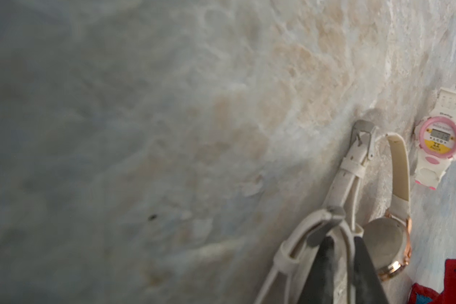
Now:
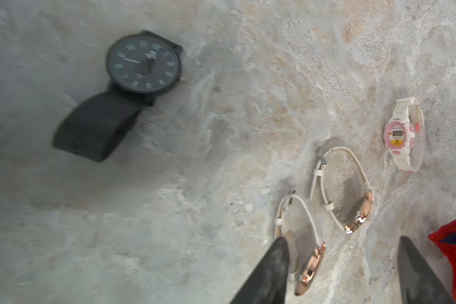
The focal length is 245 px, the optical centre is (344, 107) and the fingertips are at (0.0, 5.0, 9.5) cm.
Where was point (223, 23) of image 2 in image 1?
out of view
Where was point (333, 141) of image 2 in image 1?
[375, 115]
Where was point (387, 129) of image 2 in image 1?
[425, 123]
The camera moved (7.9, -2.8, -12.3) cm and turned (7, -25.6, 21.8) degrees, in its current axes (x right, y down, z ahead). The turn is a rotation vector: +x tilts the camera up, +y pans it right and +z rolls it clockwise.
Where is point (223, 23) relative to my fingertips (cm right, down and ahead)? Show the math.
In image 1: out of view, so can't triangulate
Depth by eye: about 20.0 cm
Right of the camera: about -9.8 cm
Down from the camera: about -6.5 cm
Offset = (right, down, depth) - fingertips = (-9.8, -6.5, 20.0) - (0.0, 5.0, 9.5) = (-9.8, -11.5, 10.5) cm
Between the fingers? no
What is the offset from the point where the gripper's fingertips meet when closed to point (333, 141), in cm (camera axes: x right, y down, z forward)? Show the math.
In image 1: (375, 115)
Lens distortion: small
With the camera's turn undone = (375, 115) rotated by (-7, 25.6, -21.8) degrees = (507, 111)
Disparity in x = 507 - 333 = 174 px
Pixels from centre = 507 - 344 = 163 px
Depth = (focal length * move right - pixels from centre * move ahead) / disparity = (245 * 7.9 - 163 * (-12.3)) / 174 = (1935.5 - (-2004.9)) / 174 = 3940.4 / 174 = 22.6 cm
Right of the camera: about -0.9 cm
Down from the camera: about 2.9 cm
Offset = (right, down, depth) - fingertips = (-0.9, 2.9, 22.6) - (0.0, 5.0, 9.5) = (-0.9, -2.1, 13.1) cm
Between the fingers? no
